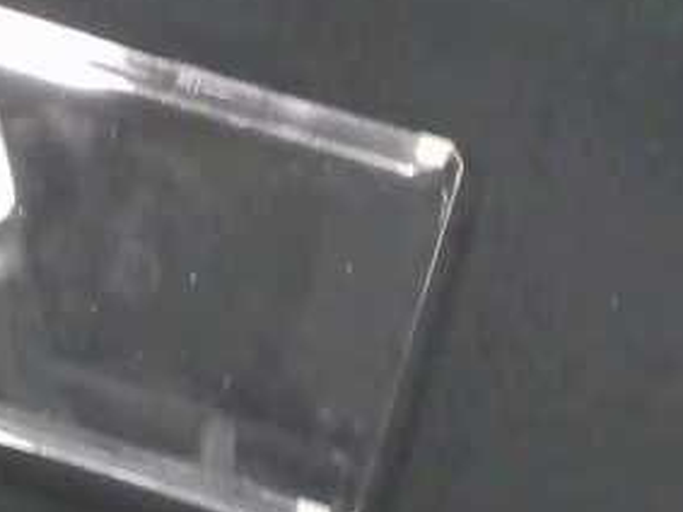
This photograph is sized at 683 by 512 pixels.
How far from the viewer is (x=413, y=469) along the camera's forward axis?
0.30 meters

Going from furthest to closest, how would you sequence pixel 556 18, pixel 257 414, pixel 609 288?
1. pixel 556 18
2. pixel 609 288
3. pixel 257 414

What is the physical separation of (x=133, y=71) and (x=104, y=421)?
0.291ft

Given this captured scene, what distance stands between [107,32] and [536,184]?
0.353ft

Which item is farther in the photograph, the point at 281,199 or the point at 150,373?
the point at 281,199

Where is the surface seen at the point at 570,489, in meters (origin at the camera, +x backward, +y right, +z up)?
(-0.306, 0.047, -0.048)

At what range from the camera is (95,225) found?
32.4 centimetres

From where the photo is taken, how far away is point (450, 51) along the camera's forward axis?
0.36 m

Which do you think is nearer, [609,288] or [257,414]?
[257,414]

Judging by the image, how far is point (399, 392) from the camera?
312mm

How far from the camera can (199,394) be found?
30.7 centimetres

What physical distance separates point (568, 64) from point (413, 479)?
0.11 metres

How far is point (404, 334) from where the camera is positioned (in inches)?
12.55

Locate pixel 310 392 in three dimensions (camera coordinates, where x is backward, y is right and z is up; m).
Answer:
(-0.310, -0.007, -0.029)

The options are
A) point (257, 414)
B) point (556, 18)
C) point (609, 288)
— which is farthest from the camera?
point (556, 18)

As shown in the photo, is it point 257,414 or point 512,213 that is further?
point 512,213

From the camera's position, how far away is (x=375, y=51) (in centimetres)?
35.5

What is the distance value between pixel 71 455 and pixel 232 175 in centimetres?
7.5

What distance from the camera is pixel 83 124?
337 millimetres

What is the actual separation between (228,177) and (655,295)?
0.323 ft

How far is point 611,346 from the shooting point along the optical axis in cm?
32.3

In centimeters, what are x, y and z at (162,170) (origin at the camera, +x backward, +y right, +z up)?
(-33.3, -4.0, 2.0)
